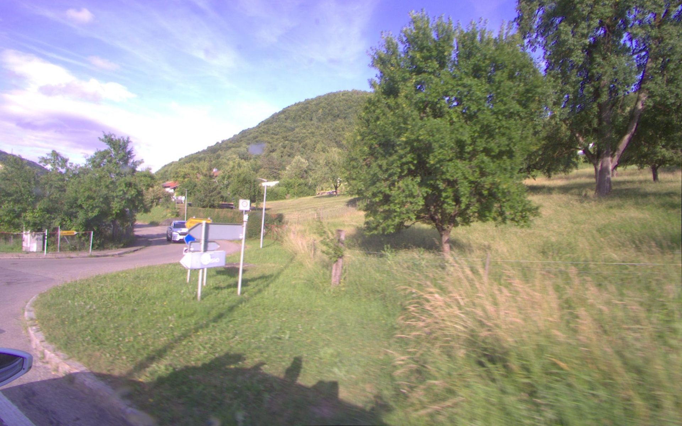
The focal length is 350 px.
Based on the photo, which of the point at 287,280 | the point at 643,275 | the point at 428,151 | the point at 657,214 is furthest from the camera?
the point at 657,214

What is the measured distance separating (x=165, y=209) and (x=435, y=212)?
53.0 metres

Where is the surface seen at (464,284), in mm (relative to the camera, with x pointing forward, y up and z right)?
(7460, -1343, 2634)

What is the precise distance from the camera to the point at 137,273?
9.43 metres

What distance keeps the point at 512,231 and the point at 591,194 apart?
42.7 feet

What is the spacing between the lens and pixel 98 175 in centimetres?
1926

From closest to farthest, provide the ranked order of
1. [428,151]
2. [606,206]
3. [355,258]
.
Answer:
1. [428,151]
2. [355,258]
3. [606,206]

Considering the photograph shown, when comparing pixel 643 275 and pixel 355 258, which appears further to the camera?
pixel 355 258

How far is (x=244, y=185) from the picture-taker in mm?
45141

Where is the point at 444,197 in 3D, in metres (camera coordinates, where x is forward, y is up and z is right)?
(11.44, 0.69, 3.39)

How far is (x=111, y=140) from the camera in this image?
20.5 meters

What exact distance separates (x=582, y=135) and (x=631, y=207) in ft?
34.3

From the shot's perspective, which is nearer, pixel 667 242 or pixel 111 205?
pixel 667 242

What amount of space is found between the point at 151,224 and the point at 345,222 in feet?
110

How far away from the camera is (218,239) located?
23.8ft

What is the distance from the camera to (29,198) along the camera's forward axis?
17780 millimetres

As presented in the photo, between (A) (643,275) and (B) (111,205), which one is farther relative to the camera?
(B) (111,205)

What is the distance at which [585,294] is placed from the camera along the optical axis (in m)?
5.90

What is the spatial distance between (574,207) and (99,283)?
23099mm

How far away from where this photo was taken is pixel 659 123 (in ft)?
70.8

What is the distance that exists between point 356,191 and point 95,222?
16078mm

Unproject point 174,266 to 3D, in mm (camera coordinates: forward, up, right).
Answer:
(11841, -1533, -5653)

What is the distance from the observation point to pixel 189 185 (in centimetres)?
5675
